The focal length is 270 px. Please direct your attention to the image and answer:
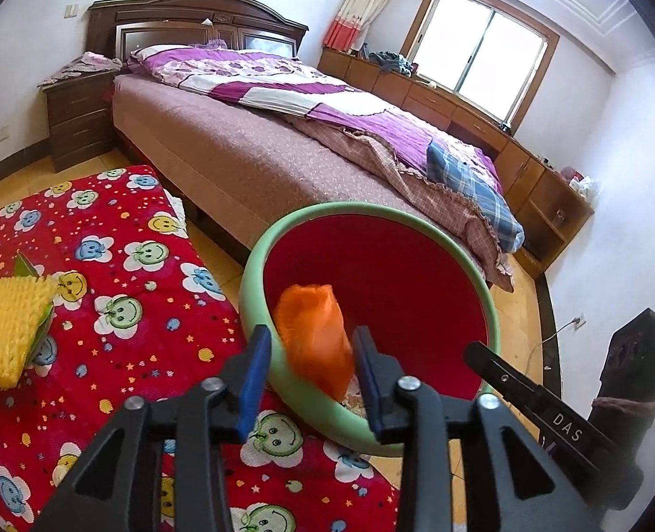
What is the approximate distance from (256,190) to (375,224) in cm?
46.5

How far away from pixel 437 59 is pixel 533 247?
236.9 cm

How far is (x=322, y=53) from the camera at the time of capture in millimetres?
2520

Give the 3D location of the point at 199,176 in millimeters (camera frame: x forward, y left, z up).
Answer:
(767, 405, 288)

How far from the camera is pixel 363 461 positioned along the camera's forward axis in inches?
5.26

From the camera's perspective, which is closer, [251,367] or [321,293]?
[251,367]

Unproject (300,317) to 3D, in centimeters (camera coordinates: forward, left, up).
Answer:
(14.4, 1.4, -2.7)

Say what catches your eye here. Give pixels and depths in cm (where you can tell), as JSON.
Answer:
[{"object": "orange mesh", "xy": [315, 336]}, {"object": "green-rimmed red bin", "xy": [257, 275], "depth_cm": 17.6}]

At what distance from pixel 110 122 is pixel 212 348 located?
1.65 metres

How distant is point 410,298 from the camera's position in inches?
12.98

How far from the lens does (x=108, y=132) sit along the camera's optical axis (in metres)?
1.02

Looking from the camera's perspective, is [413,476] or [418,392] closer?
[413,476]

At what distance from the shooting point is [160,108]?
29.47 inches

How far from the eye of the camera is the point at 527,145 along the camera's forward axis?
7.074 ft

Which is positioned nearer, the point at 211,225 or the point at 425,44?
the point at 211,225

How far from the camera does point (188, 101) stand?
762 millimetres

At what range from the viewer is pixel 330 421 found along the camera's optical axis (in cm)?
12.7

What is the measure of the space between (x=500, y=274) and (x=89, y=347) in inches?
27.39
